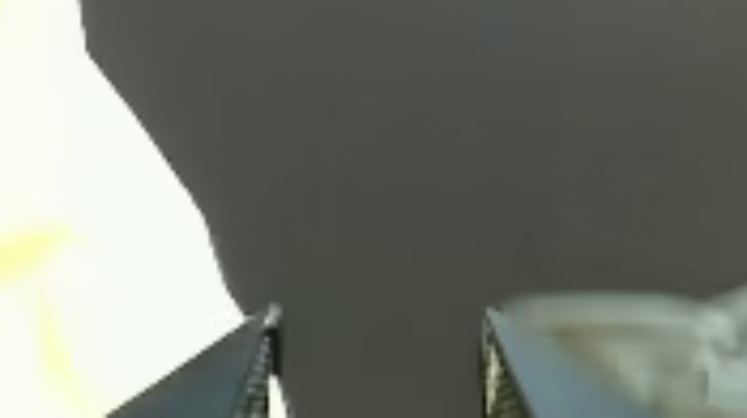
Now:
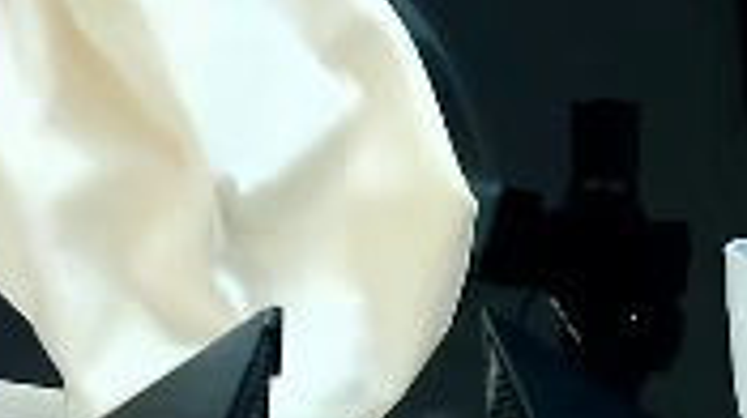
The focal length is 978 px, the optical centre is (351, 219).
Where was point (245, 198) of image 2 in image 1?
out of view
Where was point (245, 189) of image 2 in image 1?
out of view
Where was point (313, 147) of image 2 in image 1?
out of view
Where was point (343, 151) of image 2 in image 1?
out of view
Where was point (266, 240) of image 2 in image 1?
out of view
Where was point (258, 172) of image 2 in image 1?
out of view
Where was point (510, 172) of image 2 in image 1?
out of view
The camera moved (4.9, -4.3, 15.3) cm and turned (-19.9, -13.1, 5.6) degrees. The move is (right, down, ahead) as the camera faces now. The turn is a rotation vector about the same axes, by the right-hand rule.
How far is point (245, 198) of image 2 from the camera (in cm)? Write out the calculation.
Match in image 1: out of view, so can't triangulate
Estimated depth ≈ 29.4 cm
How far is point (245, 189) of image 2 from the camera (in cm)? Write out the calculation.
Match in image 1: out of view, so can't triangulate
Estimated depth ≈ 29.2 cm
